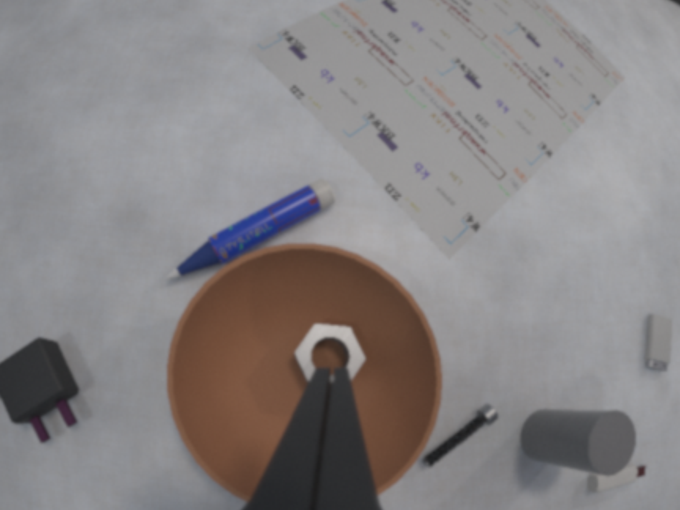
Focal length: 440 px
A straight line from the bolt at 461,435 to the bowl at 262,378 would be 11.8 cm long.
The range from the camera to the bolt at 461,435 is 23.5 cm.
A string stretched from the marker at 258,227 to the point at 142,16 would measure 21.5 cm.
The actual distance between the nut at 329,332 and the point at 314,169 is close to 10.8 cm.
